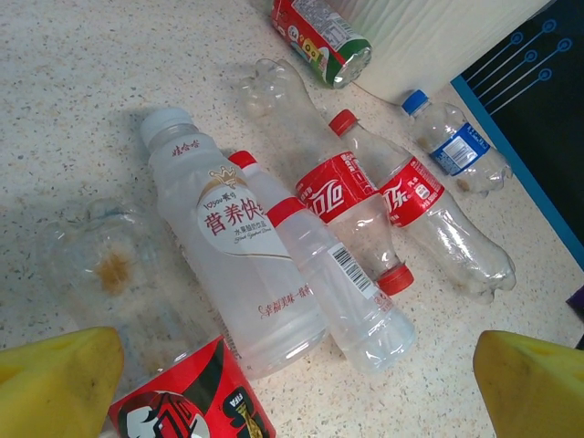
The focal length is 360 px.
### True or false: from the camera, it is false that the red-labelled bottle at (192, 406) is left of the blue-labelled bottle at (456, 146)?
False.

### If columns are counted from the image's right edge, is the blue-labelled bottle at (456, 146)'s column number minus the red-labelled bottle at (192, 406)'s negative or positive?
Negative.

### If a depth map placed the blue-labelled bottle at (456, 146) at the distance where the white-labelled bottle at (237, 255) really is, would the mapped distance for the blue-labelled bottle at (456, 146) be too low or too high?
Too low.

